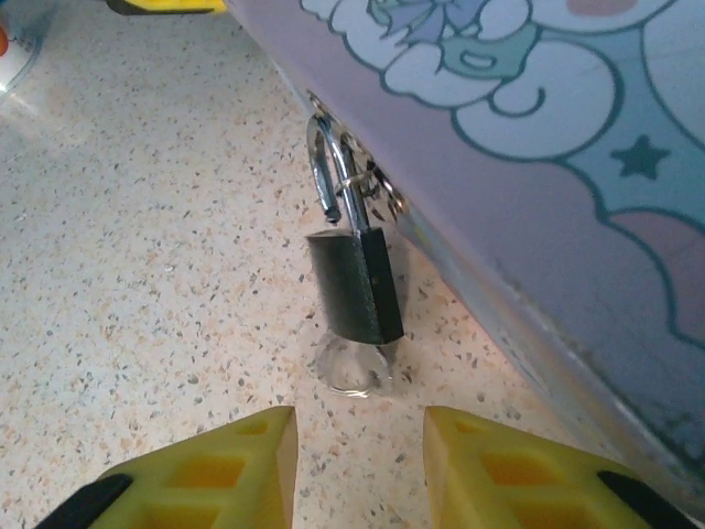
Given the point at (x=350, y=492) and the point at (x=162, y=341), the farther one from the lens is the point at (x=162, y=341).
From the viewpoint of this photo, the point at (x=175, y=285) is 17.5 cm away.
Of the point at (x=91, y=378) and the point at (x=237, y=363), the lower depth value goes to the point at (x=237, y=363).
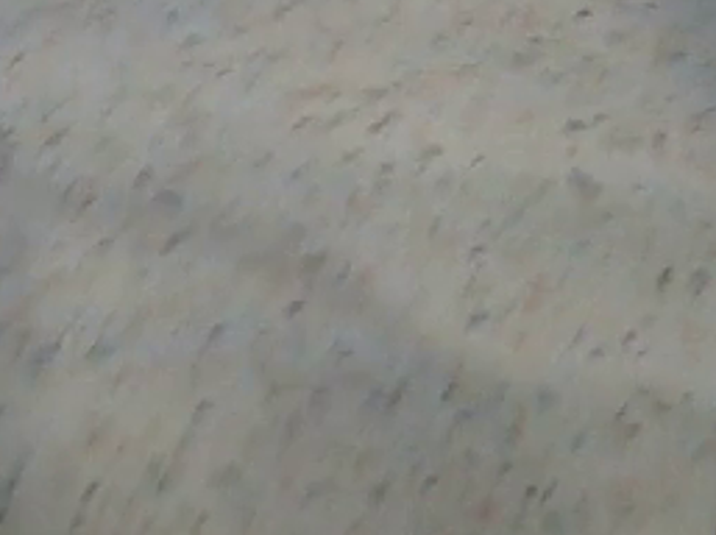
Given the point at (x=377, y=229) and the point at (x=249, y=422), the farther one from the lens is the point at (x=377, y=229).
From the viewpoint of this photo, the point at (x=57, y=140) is 20.7 cm away.
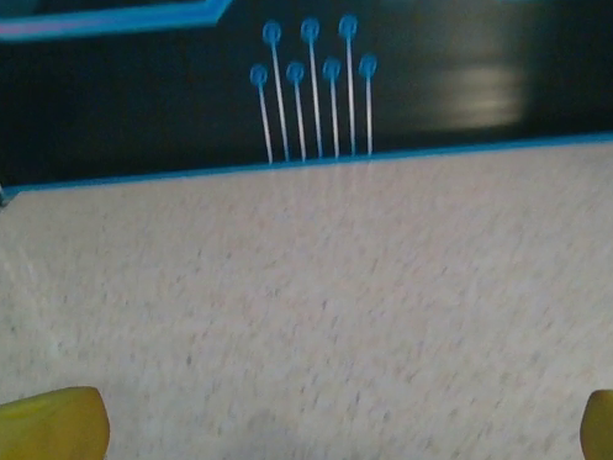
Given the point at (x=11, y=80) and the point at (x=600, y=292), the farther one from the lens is the point at (x=11, y=80).
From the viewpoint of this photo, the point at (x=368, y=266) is 35.9 cm away.
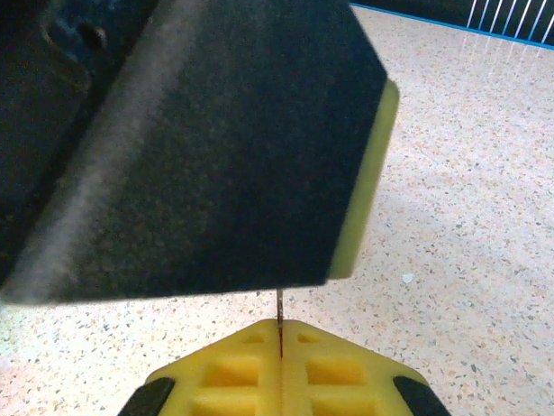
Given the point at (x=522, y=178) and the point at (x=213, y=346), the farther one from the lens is the point at (x=522, y=178).
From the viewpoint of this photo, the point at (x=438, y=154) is 35.9 cm away.
